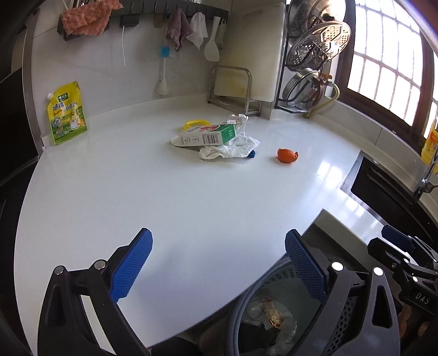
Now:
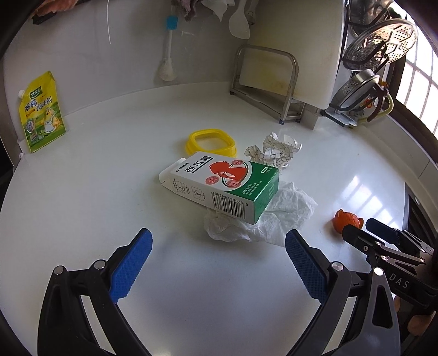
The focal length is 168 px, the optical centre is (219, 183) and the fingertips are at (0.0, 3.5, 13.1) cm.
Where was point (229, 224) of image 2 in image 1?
[211, 149]
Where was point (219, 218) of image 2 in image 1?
[206, 148]
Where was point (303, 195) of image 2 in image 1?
[250, 138]
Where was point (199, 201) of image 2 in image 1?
[196, 143]
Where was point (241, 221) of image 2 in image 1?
[217, 147]
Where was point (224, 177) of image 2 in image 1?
[207, 129]
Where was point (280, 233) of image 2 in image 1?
[238, 152]
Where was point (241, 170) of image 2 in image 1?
[215, 126]
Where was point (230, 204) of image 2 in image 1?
[211, 137]
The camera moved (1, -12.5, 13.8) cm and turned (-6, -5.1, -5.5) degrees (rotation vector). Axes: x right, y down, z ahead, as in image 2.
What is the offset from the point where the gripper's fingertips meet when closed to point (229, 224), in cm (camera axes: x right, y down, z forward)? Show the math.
In image 1: (211, 149)
Lens distortion: small
Without the rotation = (211, 149) rotated by (6, 5.1, 5.5) degrees = (230, 130)
Parallax in y = 130 - 224 = -94 px
Pixels from centre = 130 - 183 = -53 px
Depth = (focal length · move down - pixels from centre · move ahead) / parallax = (168 · (-12.5) - (-53) · 13.8) / (-94) = (-2100 - (-731.4)) / (-94) = -1368.6 / (-94) = 14.6 cm
Right of the camera = (x - centre x) · depth / focal length = (229 - 219) · 14.6 / 168 = 0.9 cm
Down from the camera = (y - centre y) · depth / focal length = (224 - 183) · 14.6 / 168 = 3.6 cm
Offset = (right, down, depth) - fingertips = (0.9, 3.6, 14.6) - (0.0, 3.5, 13.1) = (0.9, 0.1, 1.5) cm
Between the fingers? maybe
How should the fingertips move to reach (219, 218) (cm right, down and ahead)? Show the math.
In image 1: (206, 148)
Lens distortion: small
Without the rotation = (206, 148) rotated by (6, 5.1, 5.5) degrees = (225, 129)
Parallax in y = 129 - 218 = -89 px
Pixels from centre = 129 - 183 = -54 px
Depth = (focal length · move down - pixels from centre · move ahead) / parallax = (168 · (-12.5) - (-54) · 13.8) / (-89) = (-2100 - (-745.2)) / (-89) = -1354.8 / (-89) = 15.2 cm
Right of the camera = (x - centre x) · depth / focal length = (219 - 219) · 15.2 / 168 = 0.0 cm
Down from the camera = (y - centre y) · depth / focal length = (218 - 183) · 15.2 / 168 = 3.2 cm
Offset = (right, down, depth) - fingertips = (0.0, 3.2, 15.2) - (0.0, 3.5, 13.1) = (0.0, -0.3, 2.1) cm
Between the fingers? no
